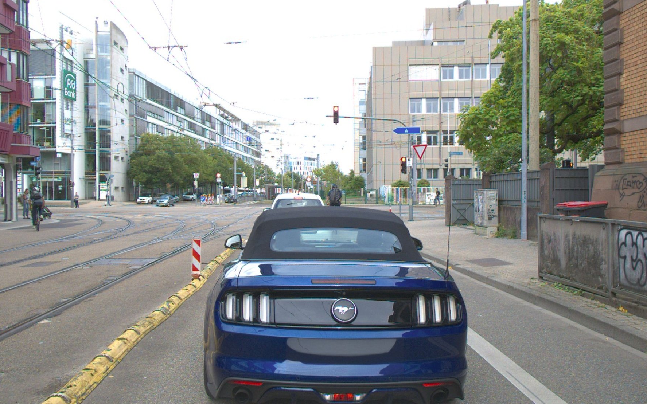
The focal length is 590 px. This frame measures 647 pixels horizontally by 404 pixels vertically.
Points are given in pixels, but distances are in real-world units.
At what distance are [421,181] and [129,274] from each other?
214ft

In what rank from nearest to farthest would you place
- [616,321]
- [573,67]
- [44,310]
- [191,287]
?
[616,321] → [44,310] → [191,287] → [573,67]

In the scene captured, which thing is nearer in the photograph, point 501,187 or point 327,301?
point 327,301

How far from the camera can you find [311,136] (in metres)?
42.0

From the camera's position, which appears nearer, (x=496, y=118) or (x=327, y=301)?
(x=327, y=301)

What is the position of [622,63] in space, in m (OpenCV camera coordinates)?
(6.09, -2.70, 12.01)

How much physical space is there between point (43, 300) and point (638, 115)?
11099 mm

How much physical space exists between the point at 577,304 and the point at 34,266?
10.7 meters

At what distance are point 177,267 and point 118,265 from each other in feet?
4.91

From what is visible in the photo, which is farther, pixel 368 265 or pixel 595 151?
pixel 595 151

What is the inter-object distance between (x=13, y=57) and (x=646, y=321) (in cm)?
3290

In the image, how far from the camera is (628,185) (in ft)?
38.4

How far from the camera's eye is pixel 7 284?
9937mm

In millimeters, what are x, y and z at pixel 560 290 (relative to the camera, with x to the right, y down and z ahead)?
(3454, 1236, 8623)

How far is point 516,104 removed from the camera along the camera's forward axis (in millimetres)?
27100

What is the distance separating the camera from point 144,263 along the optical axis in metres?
12.7

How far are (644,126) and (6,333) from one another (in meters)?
11.2

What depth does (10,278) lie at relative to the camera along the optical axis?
10721 millimetres

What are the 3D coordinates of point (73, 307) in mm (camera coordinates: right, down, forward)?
(-3373, 1358, 7938)

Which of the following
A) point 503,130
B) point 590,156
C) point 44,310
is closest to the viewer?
point 44,310

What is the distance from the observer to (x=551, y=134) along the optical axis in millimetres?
30001

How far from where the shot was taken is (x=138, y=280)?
1025cm

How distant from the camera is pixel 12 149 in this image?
3064cm
